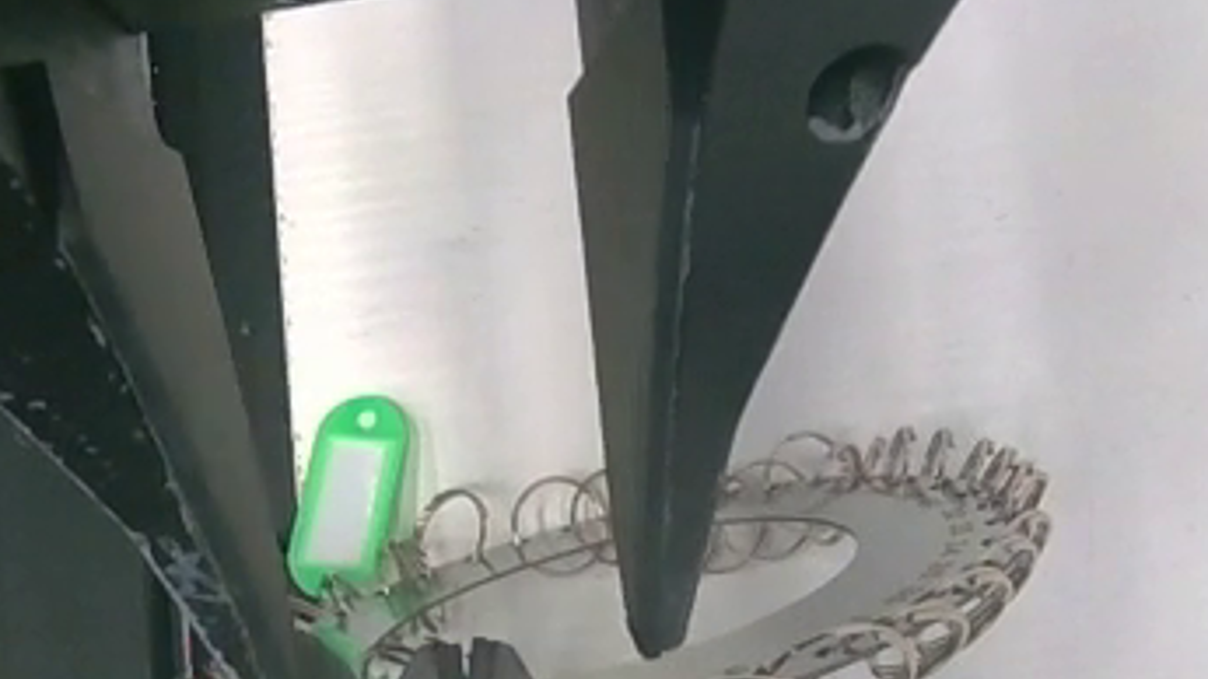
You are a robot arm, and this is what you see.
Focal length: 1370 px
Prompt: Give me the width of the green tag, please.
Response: Around 22 millimeters

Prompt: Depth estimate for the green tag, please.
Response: Around 307 millimeters

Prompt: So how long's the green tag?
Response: Around 42 millimeters

